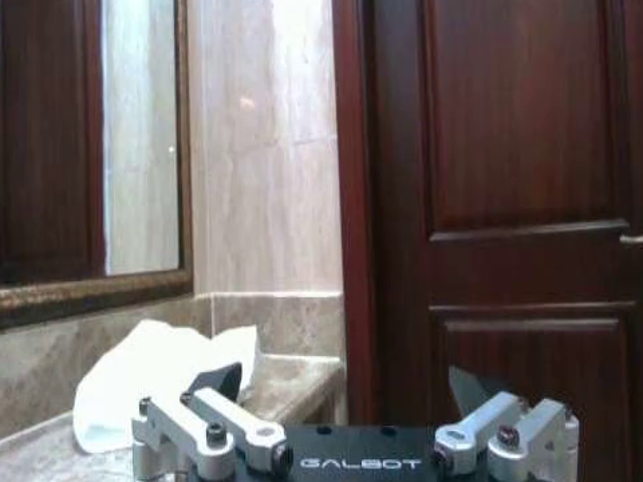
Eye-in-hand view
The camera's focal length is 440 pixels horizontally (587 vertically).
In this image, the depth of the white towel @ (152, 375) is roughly 70.5 cm.
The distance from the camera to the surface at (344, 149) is 105.7 cm.
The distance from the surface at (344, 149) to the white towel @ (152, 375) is 58.2 cm.
